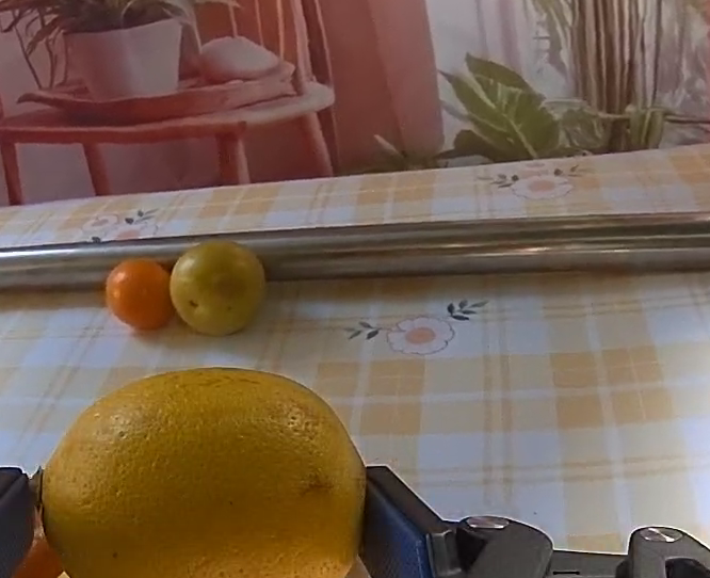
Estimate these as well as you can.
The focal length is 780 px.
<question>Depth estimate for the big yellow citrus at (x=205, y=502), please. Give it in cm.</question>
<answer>11.7 cm.</answer>
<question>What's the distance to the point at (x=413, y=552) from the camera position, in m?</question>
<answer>0.105 m.</answer>
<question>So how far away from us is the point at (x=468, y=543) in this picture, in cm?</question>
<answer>10.1 cm.</answer>
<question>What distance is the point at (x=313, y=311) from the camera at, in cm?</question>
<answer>40.4 cm.</answer>
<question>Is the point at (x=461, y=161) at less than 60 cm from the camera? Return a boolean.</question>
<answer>False</answer>
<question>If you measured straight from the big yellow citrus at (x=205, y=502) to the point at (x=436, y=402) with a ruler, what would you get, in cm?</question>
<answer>22.7 cm.</answer>
